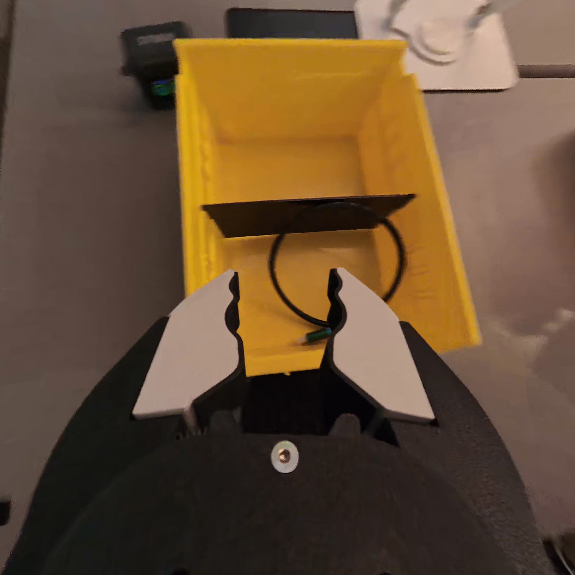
Measured from the camera, the farther of the dark flat slab at (292, 23) and the green plug at (317, 335) is the dark flat slab.
Measured from the camera, the small black box at (149, 49) is 253mm away.
The black divider plate at (298, 217) sits 245mm from the camera.
The yellow bin at (199, 174) sits 220mm from the camera.
Of the point at (5, 408) and the point at (459, 534), the lower depth value goes to the point at (459, 534).
In camera coordinates, the point at (405, 411) has a depth of 62mm.
Between the black divider plate at (298, 217) and the point at (5, 408), the distance is 349mm.
Taking depth into account, the yellow bin at (199, 174) and the green plug at (317, 335) are 195mm apart.
